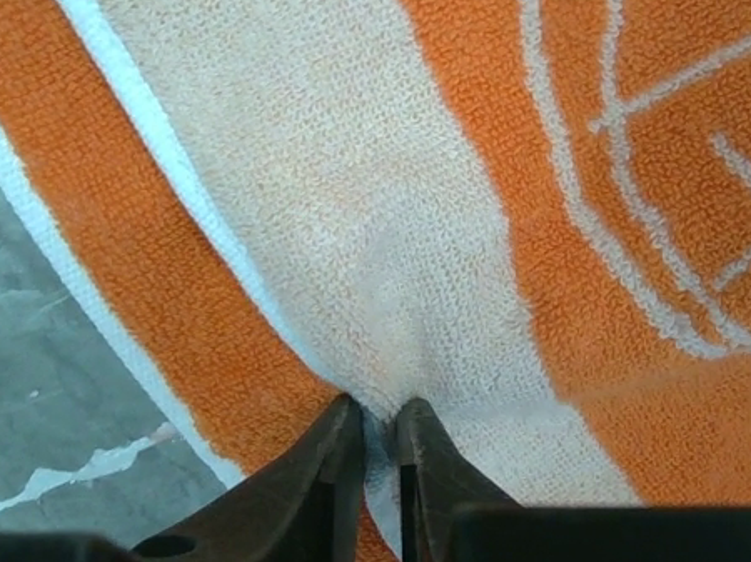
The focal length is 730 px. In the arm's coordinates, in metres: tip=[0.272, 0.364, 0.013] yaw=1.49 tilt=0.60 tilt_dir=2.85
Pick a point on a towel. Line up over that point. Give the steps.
Towel: pixel (633, 187)
Where the gripper would land: (380, 412)
Gap right in the image ≈ 0.049 m
Gap up in the image ≈ 0.045 m
Image right, in the arm's axes = (cos(yaw), sin(yaw)) = (cos(1.49), sin(1.49)) = (0.081, 0.997)
Image up, in the arm's axes = (-sin(yaw), cos(yaw)) = (-0.997, 0.081)
Move = gap right × image right + gap up × image up = 0.049 × (0.081, 0.997) + 0.045 × (-0.997, 0.081) = (-0.041, 0.052) m
Target = tip + move = (0.272, 0.364) + (-0.041, 0.052) = (0.231, 0.416) m
Distance to move = √((-0.041)² + 0.052²) = 0.066 m
Lined up already (within 0.02 m)? 0.066 ≥ 0.02, so no
